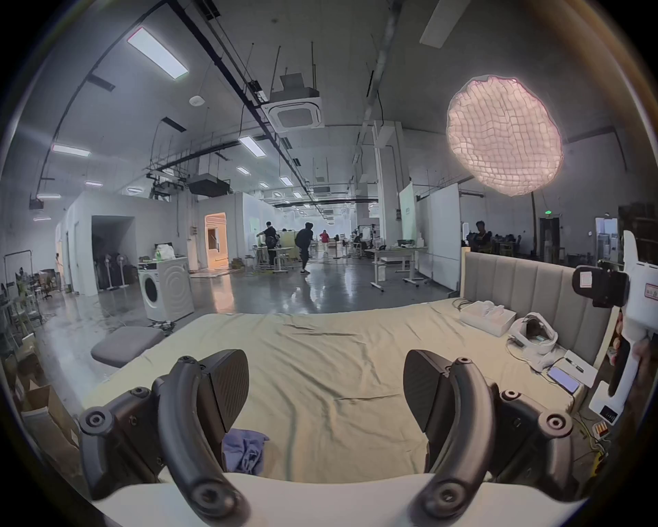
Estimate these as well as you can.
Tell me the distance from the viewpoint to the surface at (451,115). 2.9 feet.
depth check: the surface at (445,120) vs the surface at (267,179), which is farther The surface at (267,179).
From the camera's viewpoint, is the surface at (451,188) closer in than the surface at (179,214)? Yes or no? Yes.
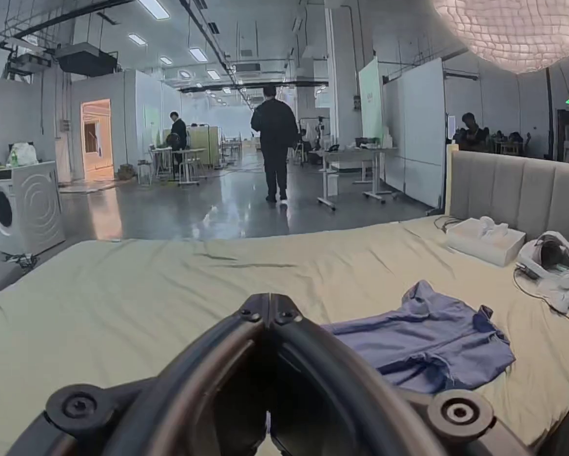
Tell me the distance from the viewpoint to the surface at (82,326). 1.9 feet.
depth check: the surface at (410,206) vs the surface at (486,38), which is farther The surface at (410,206).
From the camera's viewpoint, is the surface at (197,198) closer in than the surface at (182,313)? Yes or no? No.
